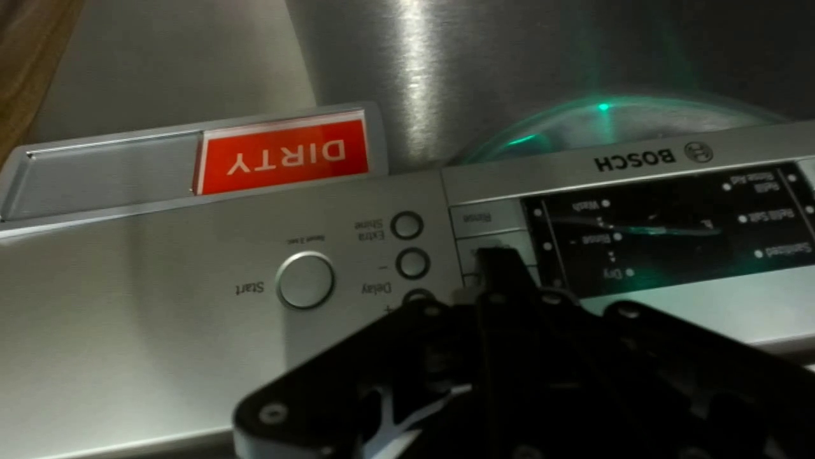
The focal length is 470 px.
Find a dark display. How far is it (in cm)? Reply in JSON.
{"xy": [675, 229], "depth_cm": 18.5}
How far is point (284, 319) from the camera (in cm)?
17.2
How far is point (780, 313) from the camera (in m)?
0.172
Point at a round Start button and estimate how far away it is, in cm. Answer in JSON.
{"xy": [305, 280], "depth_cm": 17.8}
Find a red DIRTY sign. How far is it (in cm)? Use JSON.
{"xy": [284, 156], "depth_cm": 21.8}
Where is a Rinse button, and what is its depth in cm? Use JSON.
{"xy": [487, 217], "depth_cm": 18.7}
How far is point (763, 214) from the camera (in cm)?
18.8
